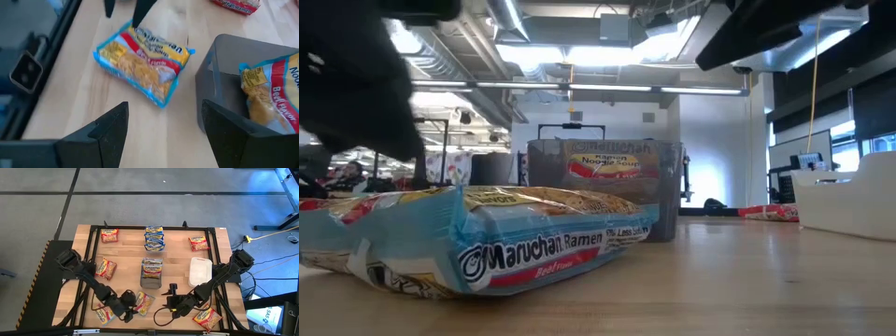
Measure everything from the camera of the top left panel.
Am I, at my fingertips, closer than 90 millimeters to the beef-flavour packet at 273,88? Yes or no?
No

